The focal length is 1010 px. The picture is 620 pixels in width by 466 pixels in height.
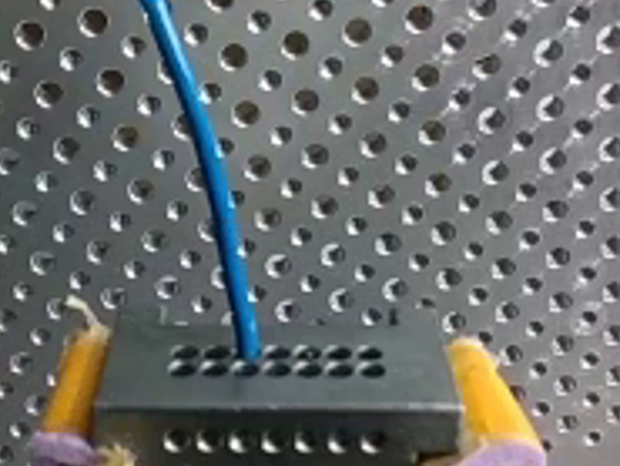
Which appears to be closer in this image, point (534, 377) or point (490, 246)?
point (490, 246)

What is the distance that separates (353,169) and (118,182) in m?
0.080

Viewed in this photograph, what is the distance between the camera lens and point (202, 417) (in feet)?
0.362

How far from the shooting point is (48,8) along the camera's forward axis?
29.9cm

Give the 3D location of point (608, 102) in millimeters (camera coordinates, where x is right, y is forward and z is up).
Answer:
(98, 339, 43)

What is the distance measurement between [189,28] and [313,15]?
38 mm

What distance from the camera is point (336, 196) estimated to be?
1.130ft

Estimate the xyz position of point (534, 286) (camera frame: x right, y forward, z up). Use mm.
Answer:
(83, 377, -20)

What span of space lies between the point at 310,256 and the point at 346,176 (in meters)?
0.032

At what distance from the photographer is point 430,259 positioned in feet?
1.188

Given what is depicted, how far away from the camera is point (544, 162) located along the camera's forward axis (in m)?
0.350

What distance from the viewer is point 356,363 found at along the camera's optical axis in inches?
4.63

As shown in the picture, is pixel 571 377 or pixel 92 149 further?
pixel 571 377

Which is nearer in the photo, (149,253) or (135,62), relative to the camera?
(135,62)

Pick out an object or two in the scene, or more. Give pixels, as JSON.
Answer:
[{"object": "connector", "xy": [276, 407]}, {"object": "cable", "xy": [179, 75]}]

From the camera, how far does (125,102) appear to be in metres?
0.319

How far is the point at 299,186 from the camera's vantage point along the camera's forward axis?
13.62 inches
